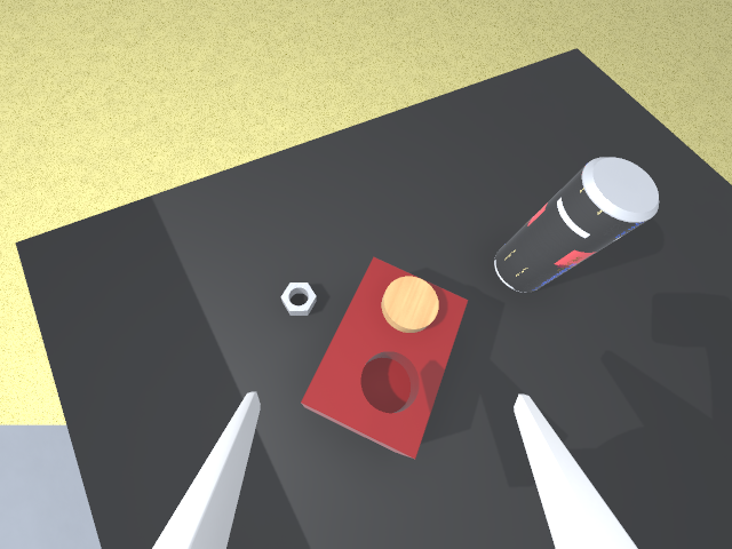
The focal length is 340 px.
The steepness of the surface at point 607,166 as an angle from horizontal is 0°.
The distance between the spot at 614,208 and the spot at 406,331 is 0.153 m.
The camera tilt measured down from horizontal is 65°.
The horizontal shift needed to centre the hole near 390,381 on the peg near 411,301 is 0.054 m.
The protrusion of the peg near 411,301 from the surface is 0.010 m.
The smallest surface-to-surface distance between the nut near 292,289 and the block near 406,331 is 0.033 m.
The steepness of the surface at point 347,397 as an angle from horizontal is 0°.
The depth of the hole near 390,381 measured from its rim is 0.023 m.
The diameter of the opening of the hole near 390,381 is 0.039 m.
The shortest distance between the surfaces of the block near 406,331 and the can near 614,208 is 0.078 m.
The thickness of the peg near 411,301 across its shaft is 0.039 m.
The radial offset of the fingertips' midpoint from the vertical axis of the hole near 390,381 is 0.028 m.
